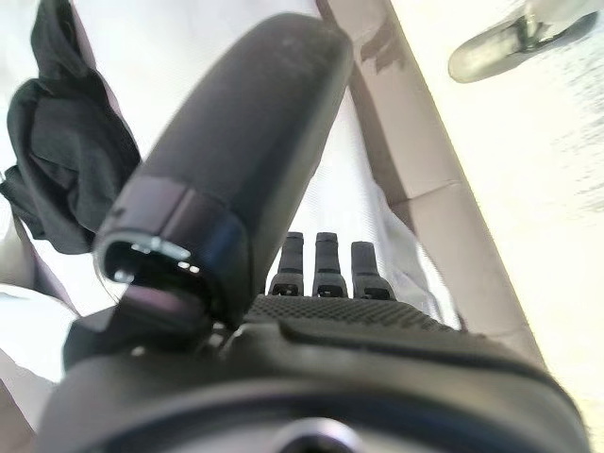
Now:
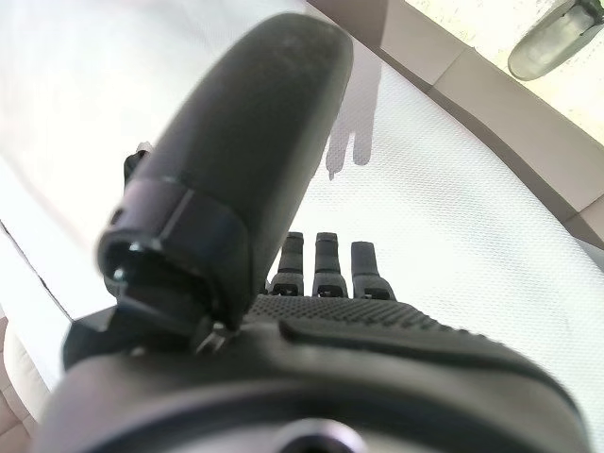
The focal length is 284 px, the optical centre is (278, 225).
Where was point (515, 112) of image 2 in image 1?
[404, 100]
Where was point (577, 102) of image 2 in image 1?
[484, 117]
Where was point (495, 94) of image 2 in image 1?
[397, 78]
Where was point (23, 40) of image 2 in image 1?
out of view
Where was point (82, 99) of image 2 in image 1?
out of view
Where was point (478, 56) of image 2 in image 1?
[399, 36]
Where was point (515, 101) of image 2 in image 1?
[409, 90]
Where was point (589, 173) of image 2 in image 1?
[433, 170]
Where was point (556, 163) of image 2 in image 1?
[414, 154]
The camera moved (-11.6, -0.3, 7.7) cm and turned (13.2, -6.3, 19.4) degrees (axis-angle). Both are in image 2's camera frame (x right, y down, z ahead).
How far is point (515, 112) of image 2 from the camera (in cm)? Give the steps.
Same point in image 1: (404, 100)
Lens distortion: small
Without the rotation = (404, 100) rotated by (-13.2, 6.3, -19.4) degrees = (393, 130)
Shift in x = 393 - 515 = -122 px
Pixels from centre = 393 - 278 = 115 px
Depth = (focal length × move right - pixels from centre × move ahead) / shift = (284 × (-11.6) - 115 × 7.7) / (-122) = (-3294.4 - 885.5) / (-122) = -4179.9 / (-122) = 34.3 cm
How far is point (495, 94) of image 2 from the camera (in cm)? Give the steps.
Same point in image 1: (397, 78)
Lens distortion: small
Without the rotation = (397, 78) rotated by (-13.2, 6.3, -19.4) degrees = (378, 115)
Shift in x = 378 - 495 = -117 px
Pixels from centre = 378 - 278 = 100 px
Depth = (focal length × move right - pixels from centre × move ahead) / shift = (284 × (-11.6) - 100 × 7.7) / (-117) = (-3294.4 - 770) / (-117) = -4064.4 / (-117) = 34.7 cm
